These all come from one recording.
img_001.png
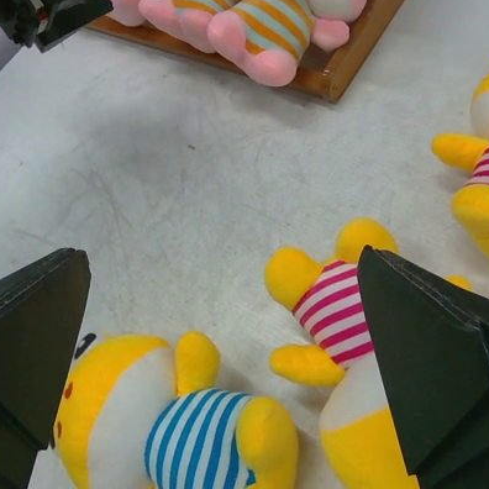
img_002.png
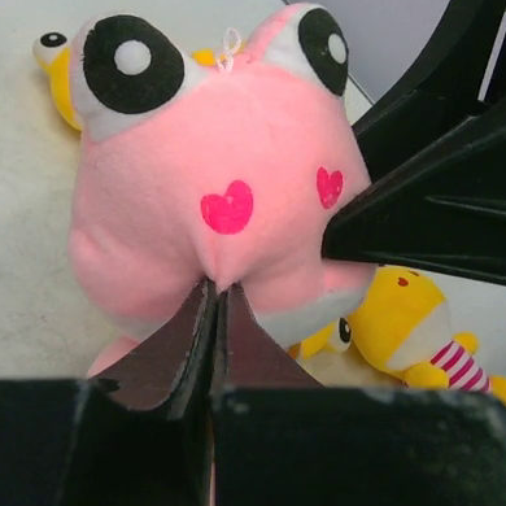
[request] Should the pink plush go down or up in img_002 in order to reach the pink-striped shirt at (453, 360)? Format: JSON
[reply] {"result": "down"}
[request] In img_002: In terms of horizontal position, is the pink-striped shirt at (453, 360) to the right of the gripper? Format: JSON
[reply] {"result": true}
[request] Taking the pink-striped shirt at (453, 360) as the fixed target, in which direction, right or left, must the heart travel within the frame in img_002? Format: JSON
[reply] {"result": "right"}
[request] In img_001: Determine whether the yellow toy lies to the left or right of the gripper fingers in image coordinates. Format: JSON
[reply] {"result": "left"}
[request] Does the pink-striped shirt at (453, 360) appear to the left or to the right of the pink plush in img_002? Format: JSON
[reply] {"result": "right"}
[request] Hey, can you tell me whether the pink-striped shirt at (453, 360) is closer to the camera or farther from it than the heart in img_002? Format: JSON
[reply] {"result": "farther"}
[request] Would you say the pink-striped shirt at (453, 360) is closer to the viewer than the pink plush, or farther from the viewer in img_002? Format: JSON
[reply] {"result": "farther"}
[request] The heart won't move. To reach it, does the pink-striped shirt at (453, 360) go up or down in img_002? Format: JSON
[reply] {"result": "up"}
